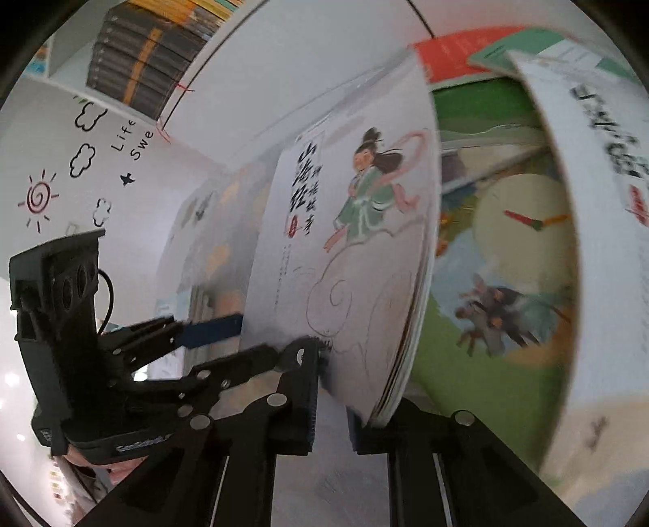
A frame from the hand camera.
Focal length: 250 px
<question>At what distance from the camera does pixel (474,131) appear? Answer in centimetres.</question>
<answer>9.5 centimetres</answer>
<question>Which one is less deep in the scene, pixel (199,166) or pixel (148,191)?</question>
<answer>Pixel (148,191)</answer>
<question>Determine the distance from pixel (199,166) to pixel (493,442). Answer in centimetres.</question>
<answer>187.3 centimetres</answer>
